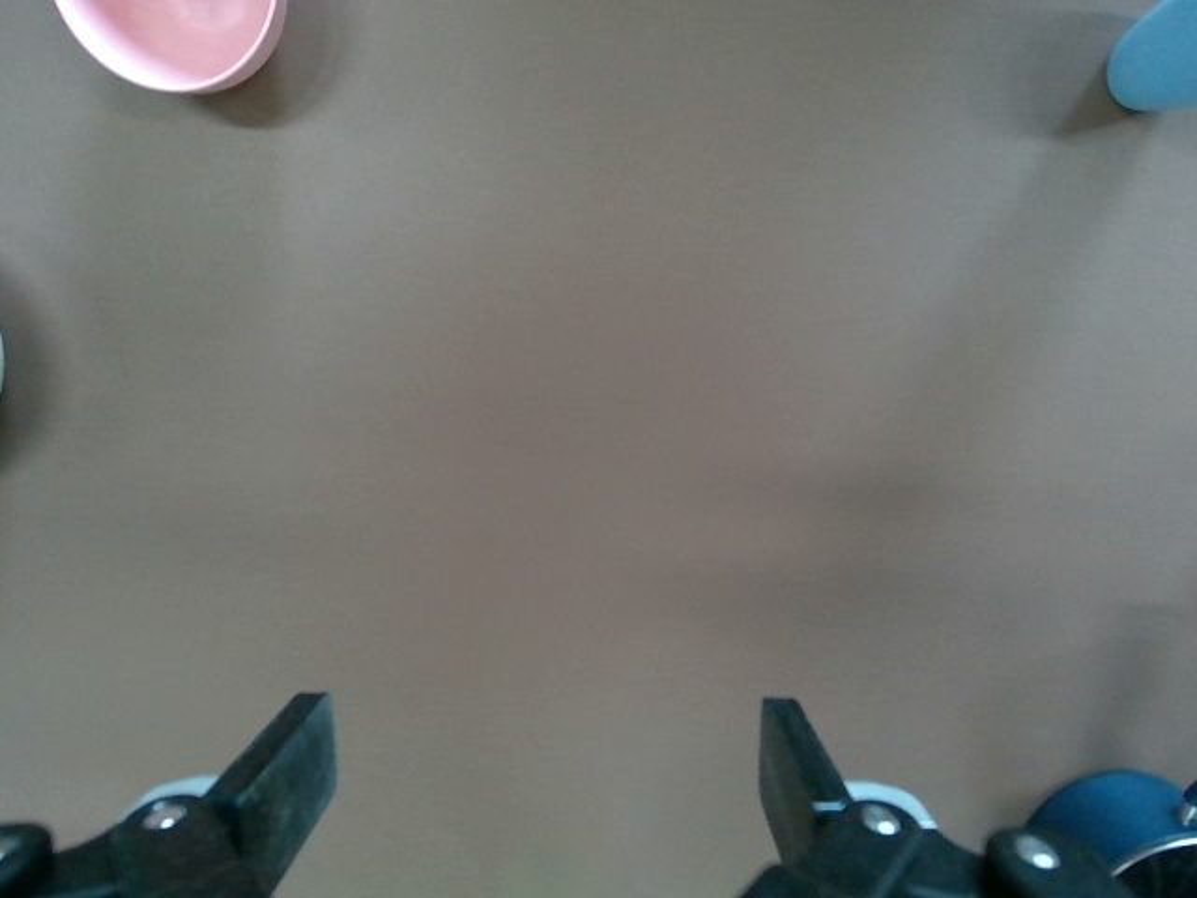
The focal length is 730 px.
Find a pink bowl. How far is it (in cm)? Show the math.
Location: (174, 38)
Endpoints: (83, 46), (275, 46)
Size in the image = 275 - 83 = 192 px
Real size ~ 11.1 cm
Distance = focal length * real size / size in the image = 730 * 11.1 / 192 = 42.2 cm
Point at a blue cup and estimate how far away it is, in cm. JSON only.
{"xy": [1158, 57], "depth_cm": 44.1}
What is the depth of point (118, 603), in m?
0.565
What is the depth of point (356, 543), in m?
0.555
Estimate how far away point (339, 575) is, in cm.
56.0
